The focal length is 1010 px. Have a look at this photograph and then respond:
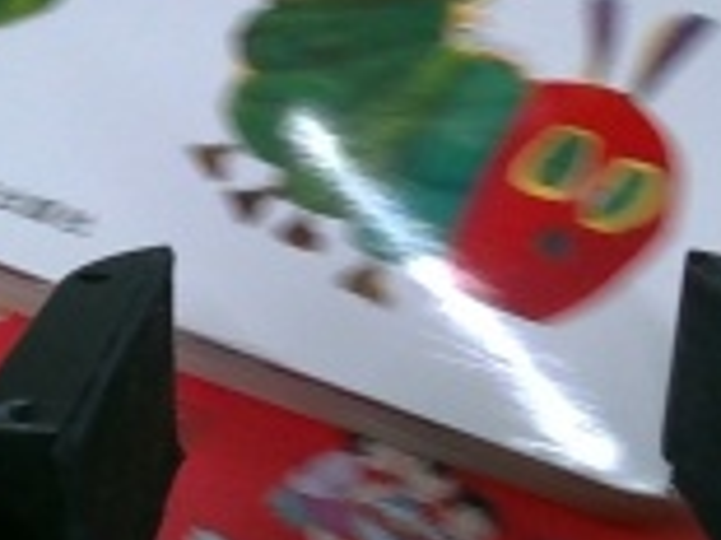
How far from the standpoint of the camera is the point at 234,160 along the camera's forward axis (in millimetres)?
142

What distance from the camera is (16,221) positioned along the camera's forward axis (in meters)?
0.136

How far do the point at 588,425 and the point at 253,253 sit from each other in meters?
0.047

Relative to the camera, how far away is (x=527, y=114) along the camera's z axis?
0.148 m

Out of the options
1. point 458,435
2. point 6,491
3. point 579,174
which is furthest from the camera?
point 579,174

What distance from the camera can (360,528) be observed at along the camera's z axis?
0.126 m

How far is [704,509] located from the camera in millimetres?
92

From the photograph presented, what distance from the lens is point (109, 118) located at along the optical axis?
146mm

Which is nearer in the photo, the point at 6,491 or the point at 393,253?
the point at 6,491

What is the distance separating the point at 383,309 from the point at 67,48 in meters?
0.067

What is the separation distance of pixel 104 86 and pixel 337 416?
62 millimetres

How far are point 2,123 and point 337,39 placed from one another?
52mm

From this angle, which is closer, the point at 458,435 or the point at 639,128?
the point at 458,435

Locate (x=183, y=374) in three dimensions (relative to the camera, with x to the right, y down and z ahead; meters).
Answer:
(-0.024, 0.014, 0.138)

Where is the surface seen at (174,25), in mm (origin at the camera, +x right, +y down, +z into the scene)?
(-29, -39, 158)

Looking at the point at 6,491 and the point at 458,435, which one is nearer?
the point at 6,491

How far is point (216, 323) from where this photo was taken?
12.8 cm

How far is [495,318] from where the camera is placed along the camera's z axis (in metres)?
0.128

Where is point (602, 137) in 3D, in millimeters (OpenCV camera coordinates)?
(35, -19, 146)

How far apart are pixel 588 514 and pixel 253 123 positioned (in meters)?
0.070

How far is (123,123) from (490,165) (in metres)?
0.053

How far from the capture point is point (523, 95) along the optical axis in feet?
0.493

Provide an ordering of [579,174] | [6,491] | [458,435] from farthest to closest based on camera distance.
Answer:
[579,174], [458,435], [6,491]
